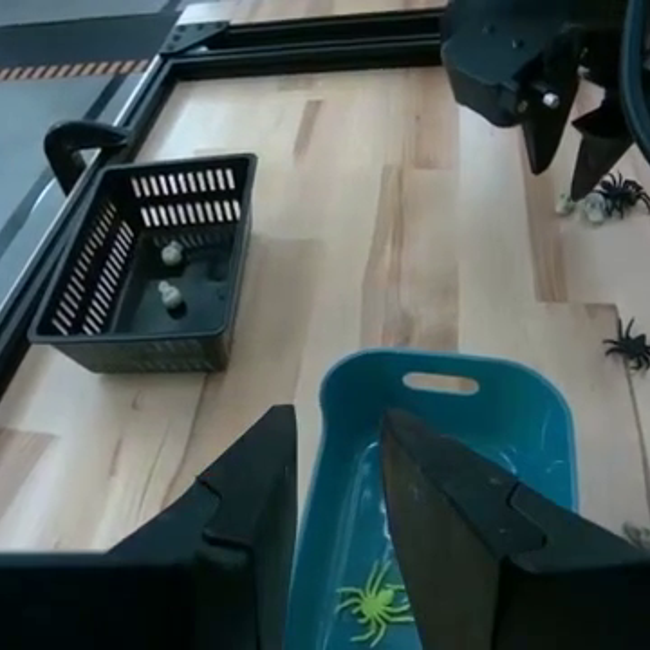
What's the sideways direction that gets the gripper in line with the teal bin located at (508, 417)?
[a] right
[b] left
[a] right
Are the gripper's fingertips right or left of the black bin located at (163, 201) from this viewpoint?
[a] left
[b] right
[b] right
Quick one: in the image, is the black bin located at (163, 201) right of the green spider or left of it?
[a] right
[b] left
[b] left
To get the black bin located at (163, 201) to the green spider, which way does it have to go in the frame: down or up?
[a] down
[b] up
[a] down
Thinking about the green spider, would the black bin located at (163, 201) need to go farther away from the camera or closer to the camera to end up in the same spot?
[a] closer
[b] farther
[a] closer
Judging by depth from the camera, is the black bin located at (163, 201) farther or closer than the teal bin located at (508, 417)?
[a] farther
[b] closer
[a] farther
